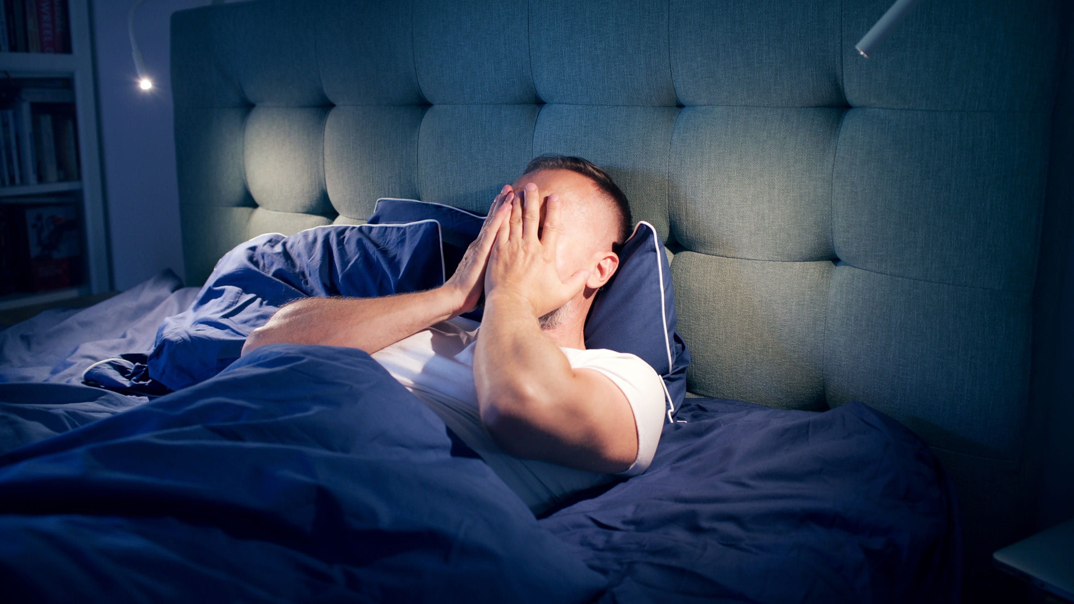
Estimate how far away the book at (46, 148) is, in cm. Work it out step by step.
Edges: (41, 113), (49, 182)
Real span: about 25.0 cm
Span in pixels = sqrt((49 - 41)^2 + (182 - 113)^2) = 69 px
Focal length: about 670 px
Distance from the camera = focal length * real span / span in pixels = 670 * 25.0 / 69 = 242.8 cm
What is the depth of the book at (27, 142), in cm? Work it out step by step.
Edges: (22, 100), (30, 185)
Real span: about 29.8 cm
Span in pixels = sqrt((30 - 22)^2 + (185 - 100)^2) = 85 px
Distance from the camera = focal length * real span / span in pixels = 670 * 29.8 / 85 = 234.9 cm
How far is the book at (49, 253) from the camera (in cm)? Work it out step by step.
Edges: (50, 204), (58, 288)
Real span: about 31.9 cm
Span in pixels = sqrt((58 - 50)^2 + (288 - 204)^2) = 84 px
Distance from the camera = focal length * real span / span in pixels = 670 * 31.9 / 84 = 254.4 cm
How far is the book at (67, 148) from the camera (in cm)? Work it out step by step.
Edges: (62, 115), (69, 181)
Real span: about 24.6 cm
Span in pixels = sqrt((69 - 62)^2 + (181 - 115)^2) = 66 px
Distance from the camera = focal length * real span / span in pixels = 670 * 24.6 / 66 = 249.7 cm
